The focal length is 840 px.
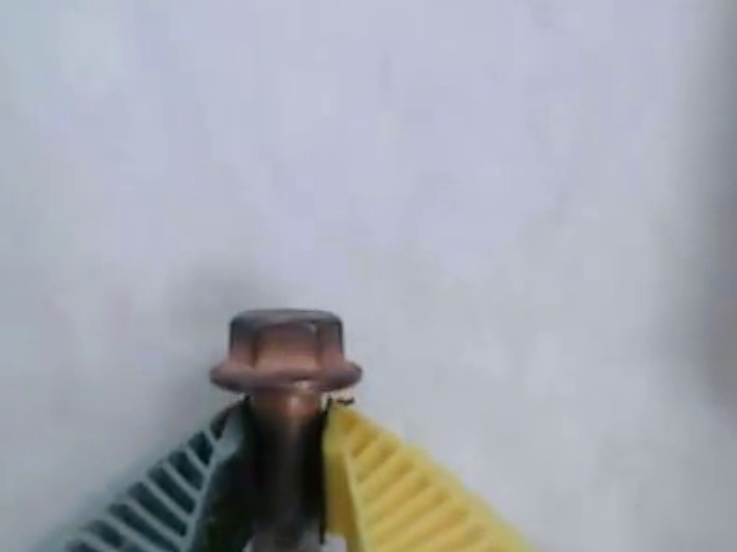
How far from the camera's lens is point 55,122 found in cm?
15.1

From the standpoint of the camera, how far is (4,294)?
14.6 centimetres

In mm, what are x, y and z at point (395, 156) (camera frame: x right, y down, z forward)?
(5, -21, 146)

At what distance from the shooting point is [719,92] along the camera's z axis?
14.5 cm

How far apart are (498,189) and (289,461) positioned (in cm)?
5.9

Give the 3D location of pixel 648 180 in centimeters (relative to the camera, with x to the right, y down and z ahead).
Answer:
(4.6, -1.6, 14.3)

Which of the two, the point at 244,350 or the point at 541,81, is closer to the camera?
the point at 244,350

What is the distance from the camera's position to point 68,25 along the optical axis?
15.5 centimetres

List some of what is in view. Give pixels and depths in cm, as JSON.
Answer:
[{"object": "copper bolt", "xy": [281, 358], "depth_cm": 11.3}]

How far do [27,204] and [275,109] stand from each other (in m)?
0.048

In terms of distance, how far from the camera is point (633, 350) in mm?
138

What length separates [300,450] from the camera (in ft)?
0.378

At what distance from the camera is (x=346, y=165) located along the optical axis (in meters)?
0.147

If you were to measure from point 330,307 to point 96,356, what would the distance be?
0.041 m

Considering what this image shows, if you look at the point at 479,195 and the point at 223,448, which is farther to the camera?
the point at 479,195

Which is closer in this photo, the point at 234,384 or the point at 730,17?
the point at 234,384

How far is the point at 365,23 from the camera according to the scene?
0.496 feet

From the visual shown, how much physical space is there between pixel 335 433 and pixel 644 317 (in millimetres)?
56
